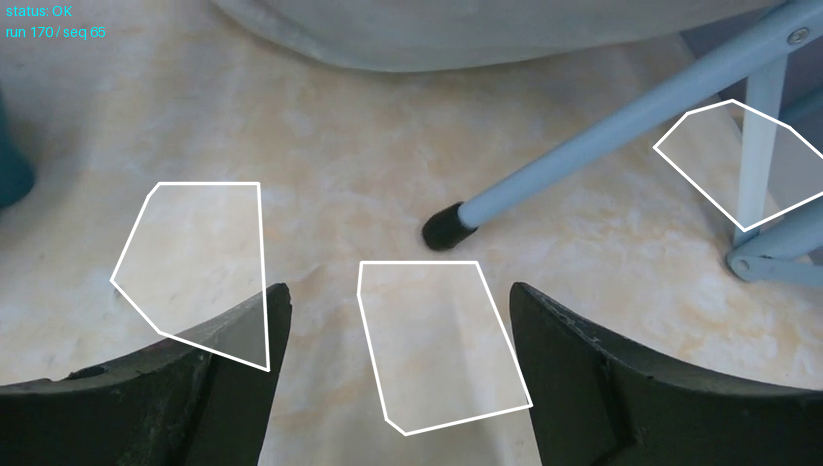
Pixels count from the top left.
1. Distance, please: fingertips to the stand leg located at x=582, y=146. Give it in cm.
About 9 centimetres.
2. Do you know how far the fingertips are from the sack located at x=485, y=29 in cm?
About 13 centimetres.
